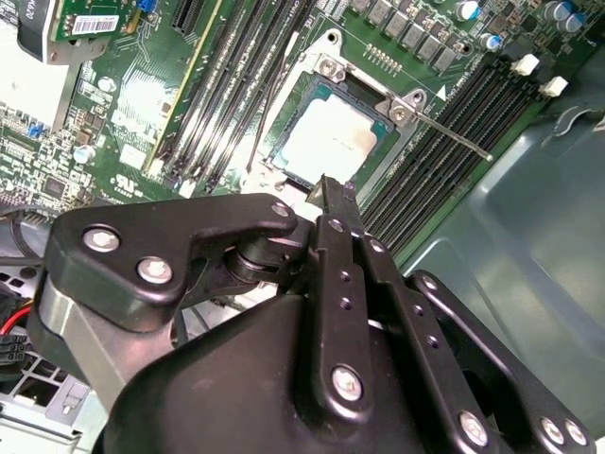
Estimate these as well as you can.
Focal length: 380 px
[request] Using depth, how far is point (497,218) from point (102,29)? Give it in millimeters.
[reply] 211 mm
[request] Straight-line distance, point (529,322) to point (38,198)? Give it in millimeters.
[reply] 281 mm
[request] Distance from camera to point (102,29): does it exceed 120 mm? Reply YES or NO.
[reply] YES
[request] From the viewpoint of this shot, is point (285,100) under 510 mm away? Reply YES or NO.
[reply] YES
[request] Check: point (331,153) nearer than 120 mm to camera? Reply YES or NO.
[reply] NO
